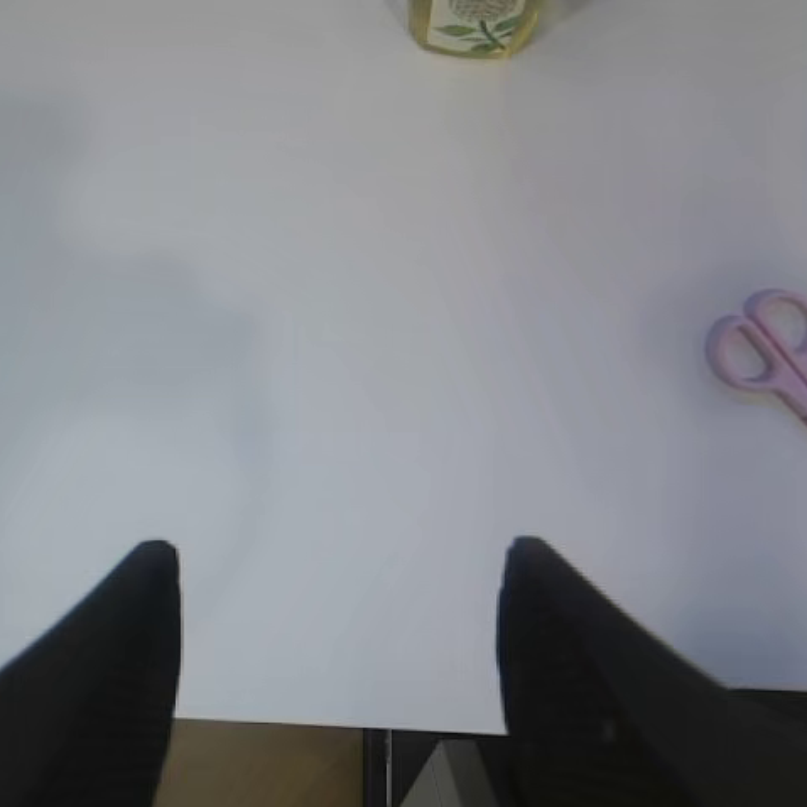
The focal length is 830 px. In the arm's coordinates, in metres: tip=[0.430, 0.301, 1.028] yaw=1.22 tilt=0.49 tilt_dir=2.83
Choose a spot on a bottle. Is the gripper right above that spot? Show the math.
Bottle: pixel (478, 29)
Going straight down, the gripper lands at: (340, 517)
Gap right in the image ≈ 0.061 m
Gap up in the image ≈ 0.218 m
Image right, in the arm's axes = (cos(yaw), sin(yaw)) = (cos(1.22), sin(1.22)) = (0.344, 0.939)
Image up, in the arm's axes = (-sin(yaw), cos(yaw)) = (-0.939, 0.344)
Move = gap right × image right + gap up × image up = 0.061 × (0.344, 0.939) + 0.218 × (-0.939, 0.344) = (-0.184, 0.132) m
New position = tip + move = (0.430, 0.301) + (-0.184, 0.132) = (0.246, 0.433) m
Distance to move = √((-0.184)² + 0.132²) = 0.226 m
Lined up (within 0.02 m)? 0.226 ≥ 0.02, so no
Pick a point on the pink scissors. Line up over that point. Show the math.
Pink scissors: pixel (792, 375)
Going straight down, the gripper lands at: (340, 517)
Gap right in the image ≈ 0.204 m
Gap up in the image ≈ 0.066 m
Image right, in the arm's axes = (cos(yaw), sin(yaw)) = (cos(1.22), sin(1.22)) = (0.344, 0.939)
Image up, in the arm's axes = (-sin(yaw), cos(yaw)) = (-0.939, 0.344)
Move = gap right × image right + gap up × image up = 0.204 × (0.344, 0.939) + 0.066 × (-0.939, 0.344) = (0.008, 0.214) m
New position = tip + move = (0.430, 0.301) + (0.008, 0.214) = (0.438, 0.515) m
Distance to move = √(0.008² + 0.214²) = 0.214 m
Lined up to begin with (within 0.02 m)? 0.214 ≥ 0.02, so no
